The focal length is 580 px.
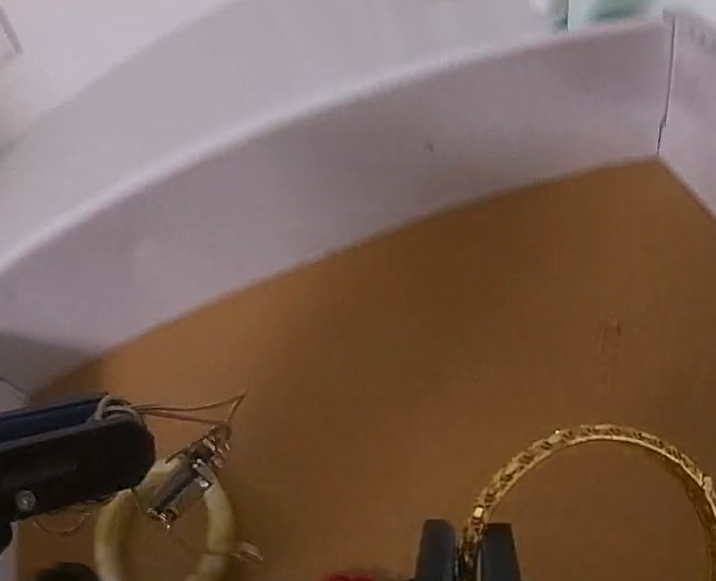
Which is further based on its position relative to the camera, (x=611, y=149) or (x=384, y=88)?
(x=611, y=149)

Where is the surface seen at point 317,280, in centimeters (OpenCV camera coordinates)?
(-2.2, -0.6, 32.2)

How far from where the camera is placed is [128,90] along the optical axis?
26.83 inches

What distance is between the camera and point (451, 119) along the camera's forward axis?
288mm

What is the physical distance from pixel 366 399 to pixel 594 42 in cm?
21.3

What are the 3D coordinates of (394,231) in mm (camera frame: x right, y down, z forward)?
(20, -34, 331)

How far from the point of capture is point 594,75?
0.915 ft

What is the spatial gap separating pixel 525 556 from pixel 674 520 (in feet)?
0.202

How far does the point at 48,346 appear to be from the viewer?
320 mm

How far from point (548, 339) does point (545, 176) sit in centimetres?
11.3

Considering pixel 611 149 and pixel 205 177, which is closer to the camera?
pixel 205 177

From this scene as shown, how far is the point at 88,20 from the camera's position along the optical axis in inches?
28.56

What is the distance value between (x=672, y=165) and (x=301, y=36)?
461 mm

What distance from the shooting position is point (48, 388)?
0.337 meters

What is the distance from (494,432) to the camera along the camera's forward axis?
23.6 cm

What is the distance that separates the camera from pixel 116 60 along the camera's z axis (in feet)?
2.581

